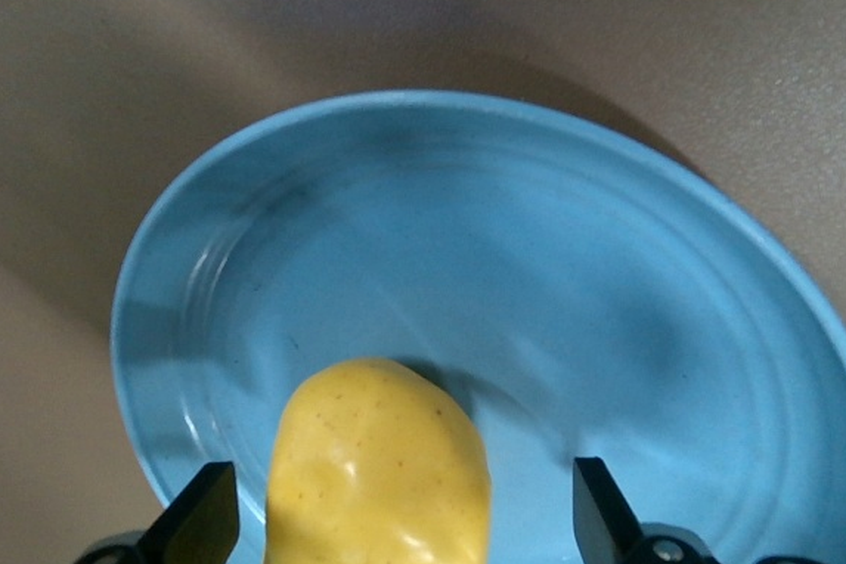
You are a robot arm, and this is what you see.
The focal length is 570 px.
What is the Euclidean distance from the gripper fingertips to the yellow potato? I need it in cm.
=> 3.8 centimetres
